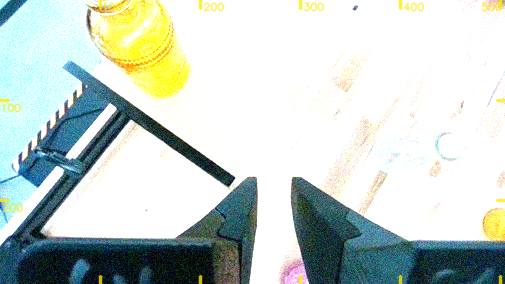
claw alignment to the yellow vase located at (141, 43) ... left 9.7 centimeters, up 6.1 centimeters
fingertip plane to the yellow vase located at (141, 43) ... 11.3 centimeters
